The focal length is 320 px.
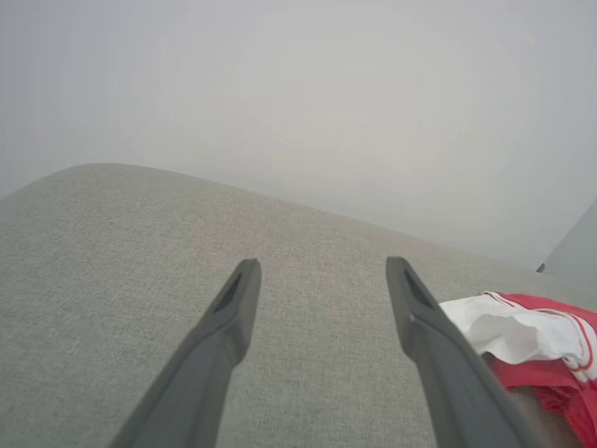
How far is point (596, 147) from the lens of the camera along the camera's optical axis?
52.4 cm

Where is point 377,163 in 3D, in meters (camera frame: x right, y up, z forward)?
(0.149, 0.114, 0.586)

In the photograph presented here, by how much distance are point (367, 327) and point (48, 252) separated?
0.266 meters

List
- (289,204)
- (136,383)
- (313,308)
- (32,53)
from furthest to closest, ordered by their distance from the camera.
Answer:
(32,53) → (289,204) → (313,308) → (136,383)

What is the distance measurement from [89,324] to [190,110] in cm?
43.8

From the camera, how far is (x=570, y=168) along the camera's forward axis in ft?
1.814

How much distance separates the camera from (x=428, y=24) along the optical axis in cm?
44.7

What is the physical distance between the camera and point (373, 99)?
52.0cm

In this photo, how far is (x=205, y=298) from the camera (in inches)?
9.86

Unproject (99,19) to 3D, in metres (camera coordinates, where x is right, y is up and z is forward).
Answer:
(-0.311, 0.320, 0.497)

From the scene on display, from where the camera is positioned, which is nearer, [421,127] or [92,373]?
[92,373]

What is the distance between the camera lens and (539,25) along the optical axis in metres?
0.428

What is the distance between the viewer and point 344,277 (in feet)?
0.966

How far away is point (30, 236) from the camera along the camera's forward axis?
0.938ft

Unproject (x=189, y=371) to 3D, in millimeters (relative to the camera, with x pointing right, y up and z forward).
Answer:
(-22, -30, 67)

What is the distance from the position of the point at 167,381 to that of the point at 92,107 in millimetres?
661

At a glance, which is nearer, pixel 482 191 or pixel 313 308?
pixel 313 308

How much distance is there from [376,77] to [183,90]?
1.066ft

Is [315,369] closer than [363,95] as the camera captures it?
Yes

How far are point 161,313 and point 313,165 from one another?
42.5 cm

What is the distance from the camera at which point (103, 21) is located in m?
0.499

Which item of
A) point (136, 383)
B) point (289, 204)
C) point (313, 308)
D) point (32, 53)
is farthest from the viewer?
point (32, 53)

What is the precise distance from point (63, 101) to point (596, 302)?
33.92 inches
